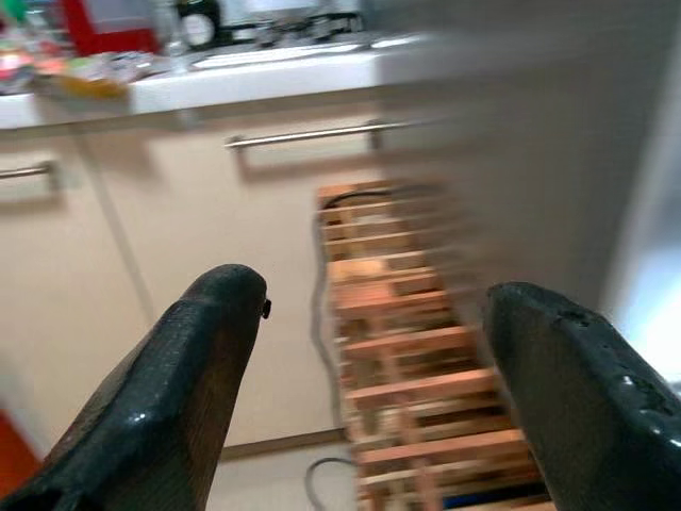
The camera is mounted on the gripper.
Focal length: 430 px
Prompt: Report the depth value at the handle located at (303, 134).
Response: 56.8cm

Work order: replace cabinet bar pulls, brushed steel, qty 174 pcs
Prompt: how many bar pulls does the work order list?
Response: The work order lists 174 pcs.

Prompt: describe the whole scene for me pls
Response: Two dark gripper fingers reach in from the bottom of the frame toward a stack of wooden slats on the floor. Behind them are cream cabinets with metal bar handles and a light countertop with assorted items on it. A dark cable runs down beside the slats, and a grey metallic surface is on the right.

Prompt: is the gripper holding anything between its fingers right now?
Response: No, it's empty.

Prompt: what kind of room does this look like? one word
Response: Kitchen

